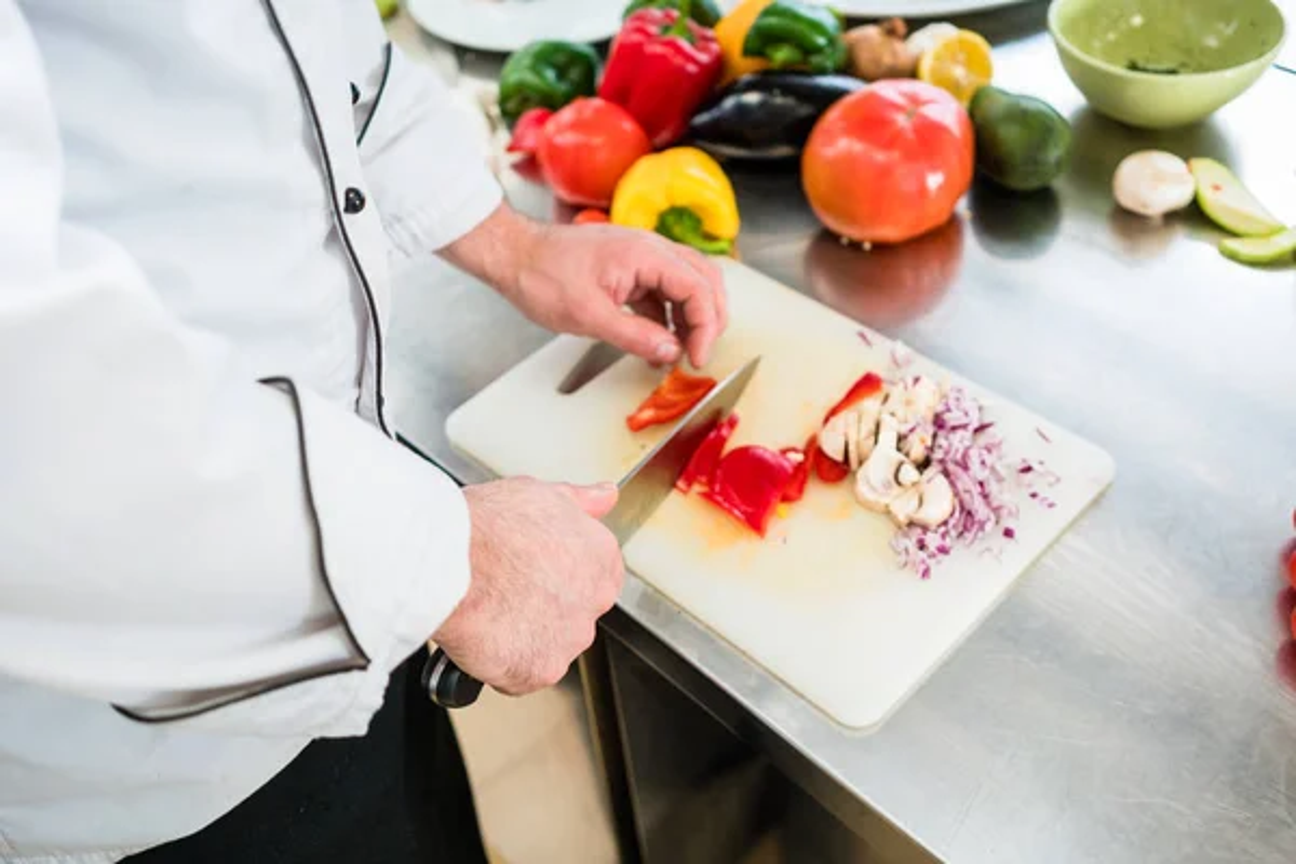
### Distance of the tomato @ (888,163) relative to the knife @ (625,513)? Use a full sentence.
The Euclidean distance from the knife @ (625,513) to the tomato @ (888,163) measures 0.302 m.

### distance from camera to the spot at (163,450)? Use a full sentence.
Relative to the camera, the spot at (163,450) sits at a depth of 0.775 m.

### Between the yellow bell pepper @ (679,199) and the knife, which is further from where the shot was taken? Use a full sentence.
Depth comparison of the knife and the yellow bell pepper @ (679,199): the farther is the yellow bell pepper.

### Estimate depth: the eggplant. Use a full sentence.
The eggplant lies at roughly 1.228 m from the camera.

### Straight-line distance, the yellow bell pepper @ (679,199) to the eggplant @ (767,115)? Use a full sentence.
The straight-line distance between the yellow bell pepper @ (679,199) and the eggplant @ (767,115) is 0.089 m.

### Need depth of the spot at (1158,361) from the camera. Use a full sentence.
The spot at (1158,361) is at a depth of 1.100 m.

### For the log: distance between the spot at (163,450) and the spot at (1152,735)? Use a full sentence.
The distance separating the spot at (163,450) and the spot at (1152,735) is roughly 0.509 m.

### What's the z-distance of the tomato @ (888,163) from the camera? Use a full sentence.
Looking through the camera, the tomato @ (888,163) is about 1.149 m away.

